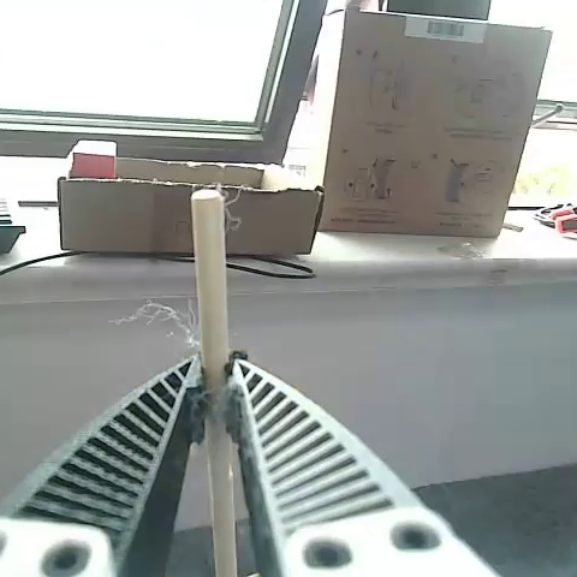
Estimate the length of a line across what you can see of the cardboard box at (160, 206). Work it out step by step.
Physical span ~ 18.1 cm
Endpoints: (59, 205), (320, 208)
Span in pixels = sqrt((320 - 59)**2 + (208 - 205)**2) = 261 px
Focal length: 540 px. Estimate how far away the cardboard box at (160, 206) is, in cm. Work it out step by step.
Depth = focal length * physical span / span in pixels = 540 * 18.1 / 261 = 37.4 cm
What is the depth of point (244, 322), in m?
0.46
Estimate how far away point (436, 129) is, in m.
0.46
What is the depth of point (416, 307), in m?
0.51
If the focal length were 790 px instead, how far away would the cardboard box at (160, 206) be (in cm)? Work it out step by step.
Depth = focal length * physical span / span in pixels = 790 * 18.1 / 261 = 54.8 cm
